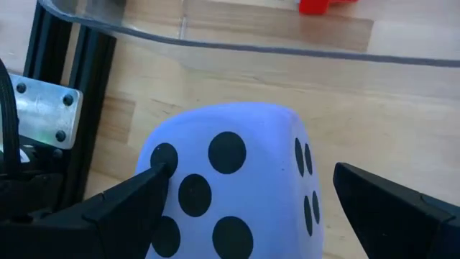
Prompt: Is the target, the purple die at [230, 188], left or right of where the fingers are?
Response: I'd say left.

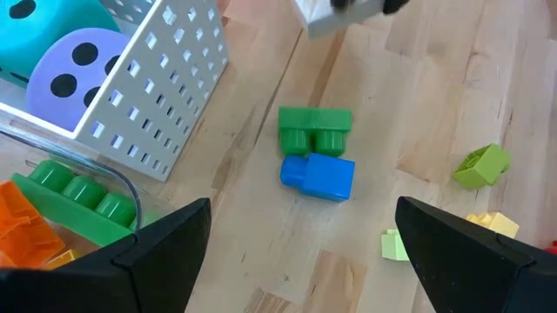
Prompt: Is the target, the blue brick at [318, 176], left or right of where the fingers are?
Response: I'd say right.

